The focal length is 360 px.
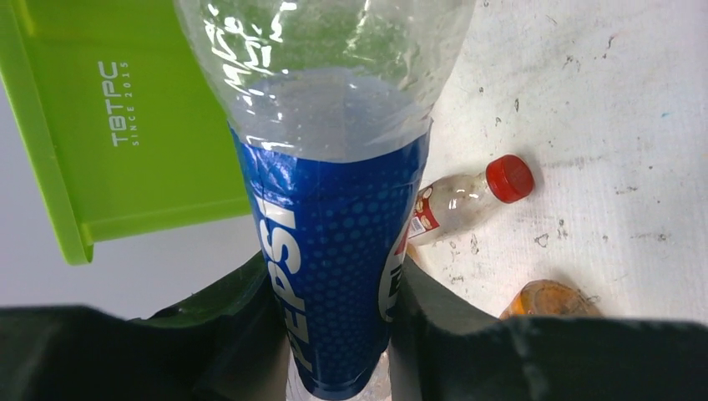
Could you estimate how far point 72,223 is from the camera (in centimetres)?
33.3

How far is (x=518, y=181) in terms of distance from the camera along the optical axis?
0.30 metres

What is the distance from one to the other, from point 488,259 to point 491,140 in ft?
0.39

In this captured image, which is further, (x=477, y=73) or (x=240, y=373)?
(x=477, y=73)

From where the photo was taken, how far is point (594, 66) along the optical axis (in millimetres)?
262

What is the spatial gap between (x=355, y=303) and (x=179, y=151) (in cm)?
33.0

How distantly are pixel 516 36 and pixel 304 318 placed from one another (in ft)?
1.07

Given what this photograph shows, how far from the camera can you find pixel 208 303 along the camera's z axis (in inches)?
3.20

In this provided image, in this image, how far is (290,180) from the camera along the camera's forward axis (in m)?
0.07

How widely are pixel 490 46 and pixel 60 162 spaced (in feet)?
1.29

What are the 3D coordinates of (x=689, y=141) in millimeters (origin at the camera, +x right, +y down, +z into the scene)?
(209, -39, 222)

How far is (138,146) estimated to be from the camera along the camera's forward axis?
334mm

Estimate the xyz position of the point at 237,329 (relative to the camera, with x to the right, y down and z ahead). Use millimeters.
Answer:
(-22, 24, 71)

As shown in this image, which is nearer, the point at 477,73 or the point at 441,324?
the point at 441,324

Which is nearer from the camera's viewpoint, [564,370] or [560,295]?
[564,370]

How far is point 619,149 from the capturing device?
25.5 cm

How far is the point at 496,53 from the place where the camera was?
33.3 centimetres

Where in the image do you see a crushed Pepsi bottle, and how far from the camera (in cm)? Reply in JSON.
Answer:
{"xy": [334, 242], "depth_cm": 7.4}
